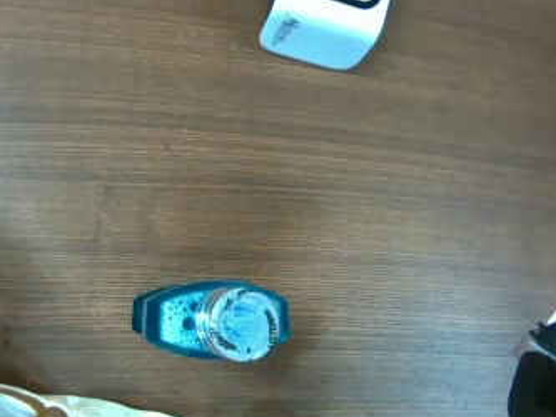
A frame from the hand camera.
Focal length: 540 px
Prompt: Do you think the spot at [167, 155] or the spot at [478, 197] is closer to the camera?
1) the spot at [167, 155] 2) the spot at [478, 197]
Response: 1) the spot at [167, 155]

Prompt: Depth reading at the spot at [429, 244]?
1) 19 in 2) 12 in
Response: 1) 19 in

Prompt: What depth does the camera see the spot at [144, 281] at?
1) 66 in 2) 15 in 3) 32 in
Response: 2) 15 in

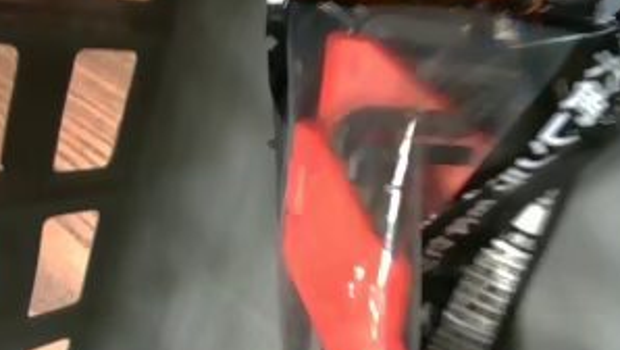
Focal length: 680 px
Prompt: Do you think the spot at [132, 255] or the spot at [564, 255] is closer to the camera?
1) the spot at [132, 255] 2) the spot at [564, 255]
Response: 2) the spot at [564, 255]

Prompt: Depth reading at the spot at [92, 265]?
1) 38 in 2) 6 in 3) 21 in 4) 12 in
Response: 2) 6 in

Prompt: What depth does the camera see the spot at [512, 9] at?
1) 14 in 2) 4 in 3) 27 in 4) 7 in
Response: 2) 4 in

